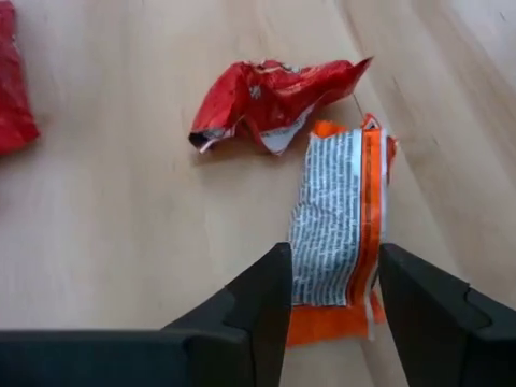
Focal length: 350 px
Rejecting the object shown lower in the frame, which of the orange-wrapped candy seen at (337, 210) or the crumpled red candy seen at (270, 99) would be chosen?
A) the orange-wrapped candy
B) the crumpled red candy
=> B
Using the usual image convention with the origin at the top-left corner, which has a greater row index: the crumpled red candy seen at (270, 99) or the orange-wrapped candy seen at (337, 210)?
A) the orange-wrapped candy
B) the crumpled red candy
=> A
